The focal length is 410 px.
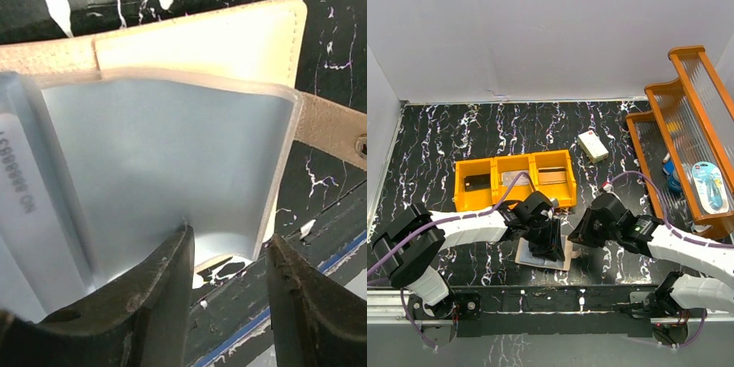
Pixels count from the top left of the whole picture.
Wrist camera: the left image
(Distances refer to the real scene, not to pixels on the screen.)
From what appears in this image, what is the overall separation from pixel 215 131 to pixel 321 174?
0.303ft

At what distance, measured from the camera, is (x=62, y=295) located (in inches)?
5.28

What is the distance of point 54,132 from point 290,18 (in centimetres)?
8.0

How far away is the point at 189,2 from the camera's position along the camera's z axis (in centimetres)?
11.1

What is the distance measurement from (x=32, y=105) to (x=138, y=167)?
0.04m

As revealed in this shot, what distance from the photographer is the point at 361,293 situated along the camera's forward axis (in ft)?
1.20

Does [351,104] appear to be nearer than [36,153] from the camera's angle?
No

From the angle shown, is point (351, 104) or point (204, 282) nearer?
point (351, 104)

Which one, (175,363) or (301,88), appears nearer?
(175,363)

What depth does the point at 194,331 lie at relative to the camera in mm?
229

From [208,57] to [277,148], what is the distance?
4.0cm

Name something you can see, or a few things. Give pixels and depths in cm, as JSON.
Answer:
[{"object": "pale credit card", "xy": [12, 185], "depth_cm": 10.3}]

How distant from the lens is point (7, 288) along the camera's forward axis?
0.390 ft

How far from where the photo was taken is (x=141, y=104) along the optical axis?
113 millimetres

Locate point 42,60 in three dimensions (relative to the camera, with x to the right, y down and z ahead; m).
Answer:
(-0.032, -0.028, 0.097)

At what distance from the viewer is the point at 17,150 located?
0.10m

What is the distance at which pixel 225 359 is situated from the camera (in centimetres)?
26.8

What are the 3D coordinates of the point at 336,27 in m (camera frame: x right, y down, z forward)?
(0.056, -0.057, 0.145)
